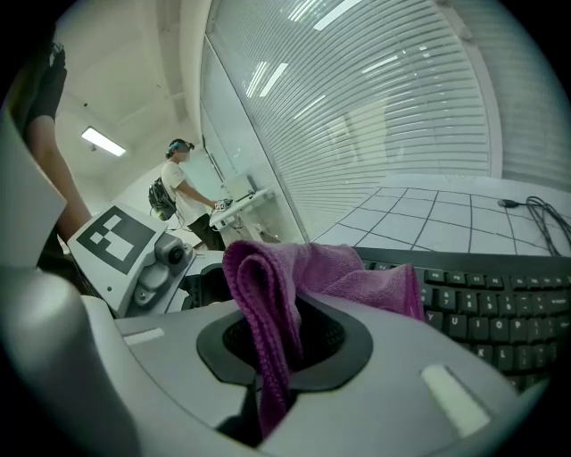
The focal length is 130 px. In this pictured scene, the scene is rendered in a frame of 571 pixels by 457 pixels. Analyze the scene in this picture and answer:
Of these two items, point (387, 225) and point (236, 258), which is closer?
point (236, 258)

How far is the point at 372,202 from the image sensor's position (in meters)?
0.26

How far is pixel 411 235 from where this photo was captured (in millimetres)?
145

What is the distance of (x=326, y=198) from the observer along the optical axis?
71.8 cm

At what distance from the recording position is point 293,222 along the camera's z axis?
47.03 inches

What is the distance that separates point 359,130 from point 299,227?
0.86 m

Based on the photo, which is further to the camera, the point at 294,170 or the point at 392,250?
the point at 294,170

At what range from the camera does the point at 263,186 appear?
126.4cm

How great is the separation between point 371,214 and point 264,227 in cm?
200.1

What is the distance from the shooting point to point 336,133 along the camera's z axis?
17.50 inches

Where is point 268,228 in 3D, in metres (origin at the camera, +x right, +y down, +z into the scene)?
(-0.290, 0.039, 2.054)

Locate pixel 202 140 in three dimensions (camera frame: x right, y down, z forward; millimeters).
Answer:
(-2058, -2105, 2660)

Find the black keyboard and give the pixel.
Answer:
(481, 304)

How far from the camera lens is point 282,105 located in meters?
0.54

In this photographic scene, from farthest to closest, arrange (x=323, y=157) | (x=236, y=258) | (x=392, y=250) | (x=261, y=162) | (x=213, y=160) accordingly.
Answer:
(x=213, y=160)
(x=261, y=162)
(x=323, y=157)
(x=392, y=250)
(x=236, y=258)

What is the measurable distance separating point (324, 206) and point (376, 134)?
476 millimetres

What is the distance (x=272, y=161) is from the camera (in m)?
0.91

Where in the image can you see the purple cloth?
[312, 268]

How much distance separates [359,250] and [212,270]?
0.537ft
